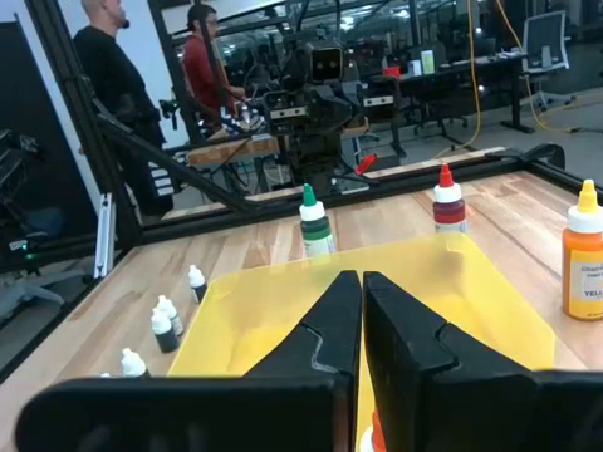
Q: How much do the fingers need to go left or right to get in line with the orange bottle?
A: Right by 199 mm.
Q: How far forward along the tool axis does the orange bottle sit relative to the gripper's fingertips?
A: 200 mm.
